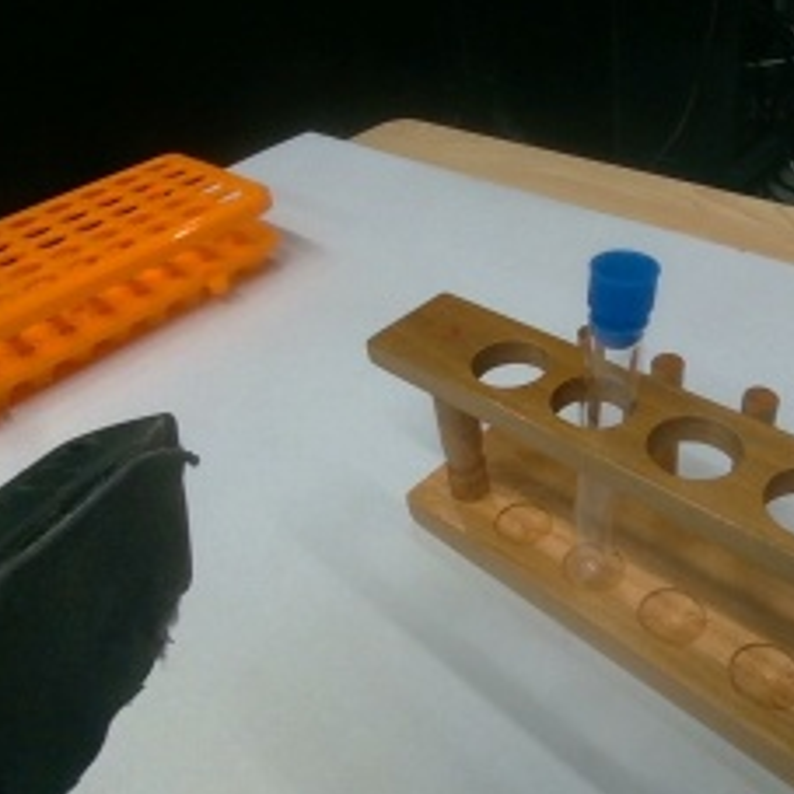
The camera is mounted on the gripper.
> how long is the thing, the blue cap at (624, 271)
2.2cm.
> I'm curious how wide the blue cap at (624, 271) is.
1.4cm.
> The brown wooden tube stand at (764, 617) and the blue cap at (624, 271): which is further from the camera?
The brown wooden tube stand.
